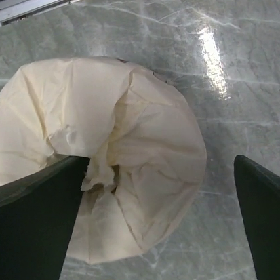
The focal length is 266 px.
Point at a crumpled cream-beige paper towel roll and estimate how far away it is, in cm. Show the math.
Pixel: (137, 133)
Edges: (8, 81), (180, 220)
Span in pixels = sqrt((180 - 8)^2 + (220 - 81)^2) = 221 px
Physical span ≈ 11.1 cm
Distance from the camera = focal length * physical span / span in pixels = 266 * 11.1 / 221 = 13.4 cm
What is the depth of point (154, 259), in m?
0.267
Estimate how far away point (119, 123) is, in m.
0.123
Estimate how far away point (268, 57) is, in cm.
22.7
